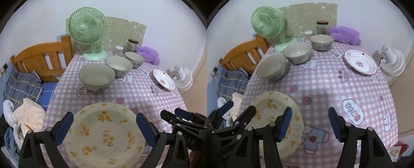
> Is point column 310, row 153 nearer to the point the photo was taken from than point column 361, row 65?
yes
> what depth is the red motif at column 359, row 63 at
12.7 in
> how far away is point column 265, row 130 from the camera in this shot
2.5 in
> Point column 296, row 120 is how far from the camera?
7.3 in
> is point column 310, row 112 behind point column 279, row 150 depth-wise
yes
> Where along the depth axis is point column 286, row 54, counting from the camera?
12.3 in
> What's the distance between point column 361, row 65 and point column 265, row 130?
16.1 in
